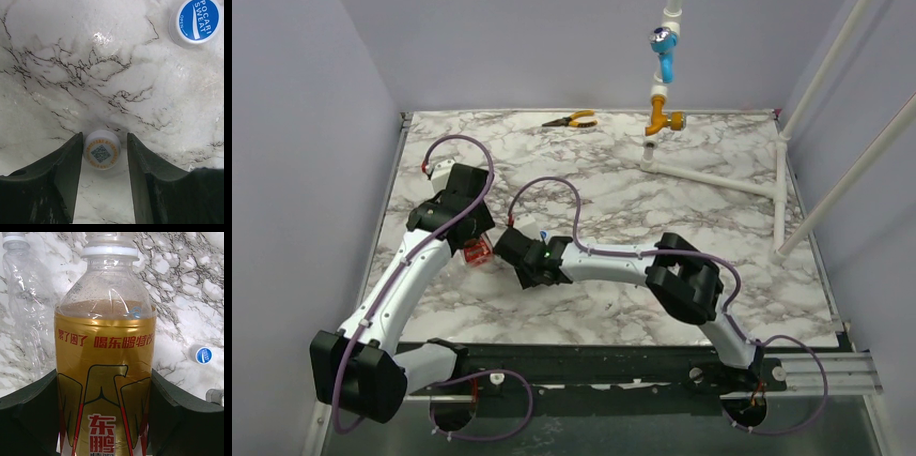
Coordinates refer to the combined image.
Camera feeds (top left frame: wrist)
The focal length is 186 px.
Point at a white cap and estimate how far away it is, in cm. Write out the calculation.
Location: (102, 149)
Endpoints: (102, 130), (102, 169)
Size in pixels = 169 - 130 = 39 px
Real size ≈ 3.0 cm
Distance = focal length * real size / size in pixels = 186 * 3.0 / 39 = 14.3 cm
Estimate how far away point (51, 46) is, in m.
0.135
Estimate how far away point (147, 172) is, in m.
0.073
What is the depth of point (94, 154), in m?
0.141
